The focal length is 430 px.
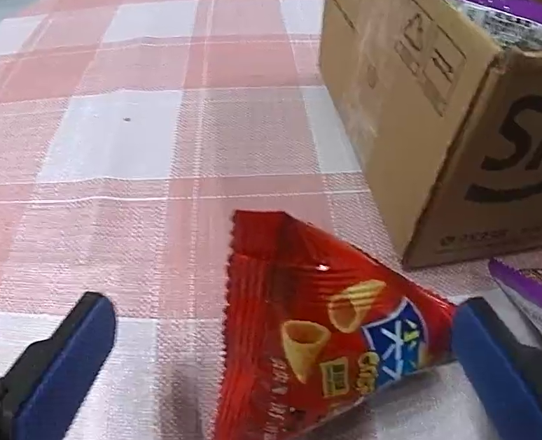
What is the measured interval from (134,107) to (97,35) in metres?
0.112

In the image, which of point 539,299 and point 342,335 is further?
point 539,299

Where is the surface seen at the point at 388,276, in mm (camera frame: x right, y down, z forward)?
(28, 14, 100)

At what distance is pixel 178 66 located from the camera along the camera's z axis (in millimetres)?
256

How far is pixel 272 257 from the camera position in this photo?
8.5 cm

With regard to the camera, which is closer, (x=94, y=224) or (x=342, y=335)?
(x=342, y=335)

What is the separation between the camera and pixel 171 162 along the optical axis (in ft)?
0.655

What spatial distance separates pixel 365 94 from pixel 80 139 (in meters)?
0.146

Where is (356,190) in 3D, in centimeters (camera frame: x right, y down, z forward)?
(3.8, -1.3, 19.2)

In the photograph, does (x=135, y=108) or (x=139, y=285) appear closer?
(x=139, y=285)

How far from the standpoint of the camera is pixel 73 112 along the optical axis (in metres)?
0.224

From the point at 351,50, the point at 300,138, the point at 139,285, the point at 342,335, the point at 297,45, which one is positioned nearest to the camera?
the point at 342,335

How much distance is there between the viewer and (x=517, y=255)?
0.166m

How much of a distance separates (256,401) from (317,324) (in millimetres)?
27

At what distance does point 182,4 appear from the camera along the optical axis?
0.321m

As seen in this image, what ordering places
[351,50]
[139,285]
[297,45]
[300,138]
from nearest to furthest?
[139,285] → [351,50] → [300,138] → [297,45]

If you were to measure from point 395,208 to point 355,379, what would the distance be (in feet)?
0.271

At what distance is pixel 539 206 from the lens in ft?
0.450

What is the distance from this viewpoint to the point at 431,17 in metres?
0.117

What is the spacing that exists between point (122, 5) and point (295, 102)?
8.12 inches

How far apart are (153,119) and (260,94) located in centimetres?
6.3

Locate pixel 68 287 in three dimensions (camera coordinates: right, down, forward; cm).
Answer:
(-7.9, 2.8, 15.4)

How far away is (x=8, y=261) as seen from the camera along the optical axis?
15.9 centimetres
